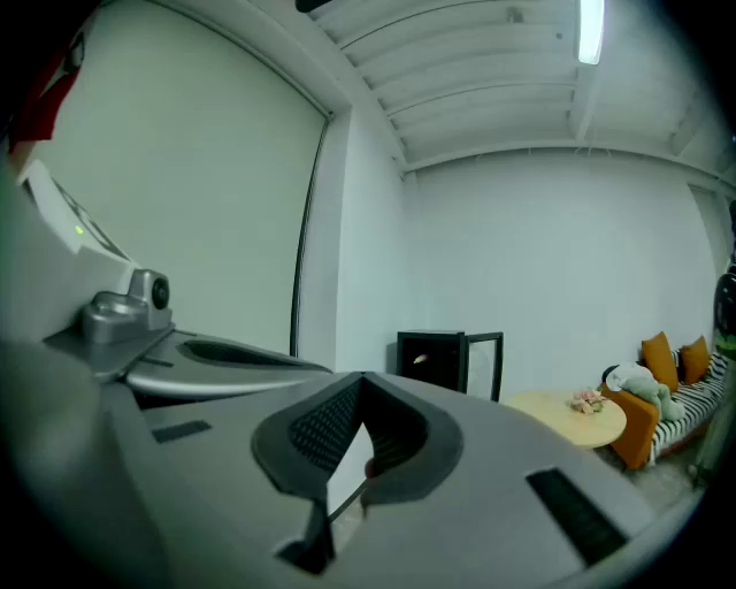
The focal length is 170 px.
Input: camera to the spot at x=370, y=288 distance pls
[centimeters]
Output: Approx. 96 centimeters.
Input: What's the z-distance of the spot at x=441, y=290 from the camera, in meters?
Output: Approx. 1.47 meters.
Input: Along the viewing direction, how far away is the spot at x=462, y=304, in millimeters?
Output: Approx. 1351 millimeters.
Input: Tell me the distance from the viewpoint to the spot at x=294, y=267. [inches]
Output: Approx. 33 inches.
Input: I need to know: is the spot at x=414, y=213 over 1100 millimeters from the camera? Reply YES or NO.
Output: YES.
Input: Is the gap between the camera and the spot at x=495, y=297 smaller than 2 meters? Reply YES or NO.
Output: YES.
